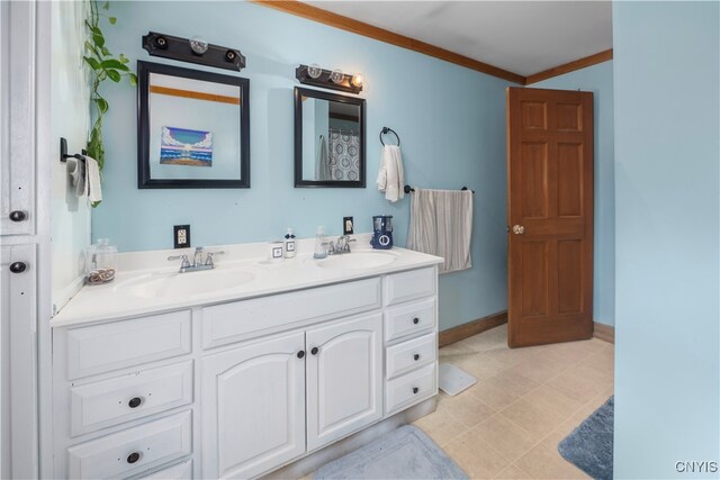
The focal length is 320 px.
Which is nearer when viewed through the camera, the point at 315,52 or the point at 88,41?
the point at 88,41

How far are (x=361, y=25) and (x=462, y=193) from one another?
56.0 inches

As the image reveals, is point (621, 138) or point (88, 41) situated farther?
point (88, 41)

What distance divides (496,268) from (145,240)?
8.97 ft

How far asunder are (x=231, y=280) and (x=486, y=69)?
2701mm

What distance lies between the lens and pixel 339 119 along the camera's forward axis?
2.00m

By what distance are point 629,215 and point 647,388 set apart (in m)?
0.48

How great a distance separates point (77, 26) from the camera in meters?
1.22

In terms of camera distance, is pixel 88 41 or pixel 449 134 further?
pixel 449 134

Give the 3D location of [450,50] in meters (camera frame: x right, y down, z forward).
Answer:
(0.71, -1.49, 2.48)

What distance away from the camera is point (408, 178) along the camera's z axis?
7.75ft

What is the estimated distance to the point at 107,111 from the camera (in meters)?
1.42

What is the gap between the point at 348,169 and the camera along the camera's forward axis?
6.75ft

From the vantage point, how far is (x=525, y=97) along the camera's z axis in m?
2.49

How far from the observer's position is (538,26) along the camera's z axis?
2.18m

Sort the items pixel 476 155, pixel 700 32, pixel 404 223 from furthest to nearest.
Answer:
pixel 476 155 → pixel 404 223 → pixel 700 32

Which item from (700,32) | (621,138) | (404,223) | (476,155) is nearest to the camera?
(700,32)

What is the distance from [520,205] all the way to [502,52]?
124 centimetres

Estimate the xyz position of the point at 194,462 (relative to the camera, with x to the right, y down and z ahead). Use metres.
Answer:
(-0.59, 0.79, 1.13)

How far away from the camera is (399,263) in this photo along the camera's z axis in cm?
161

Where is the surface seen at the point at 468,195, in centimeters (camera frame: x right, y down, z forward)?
(90, -37, 263)

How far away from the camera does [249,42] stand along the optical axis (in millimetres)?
1719

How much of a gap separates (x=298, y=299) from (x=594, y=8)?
2.50 metres
